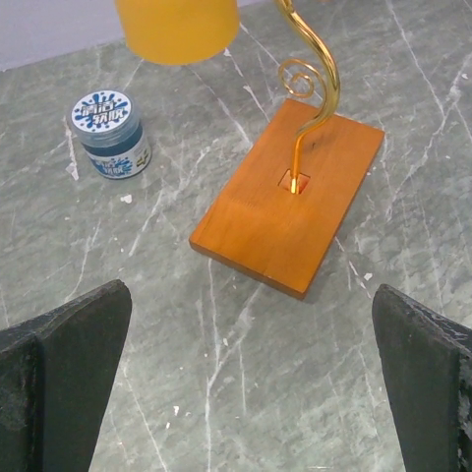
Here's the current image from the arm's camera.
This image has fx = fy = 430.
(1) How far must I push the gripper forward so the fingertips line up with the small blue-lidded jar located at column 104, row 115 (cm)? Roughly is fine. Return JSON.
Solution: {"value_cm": 27}
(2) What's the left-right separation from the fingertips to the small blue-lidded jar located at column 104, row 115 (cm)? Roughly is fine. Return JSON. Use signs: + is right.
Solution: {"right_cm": -16}
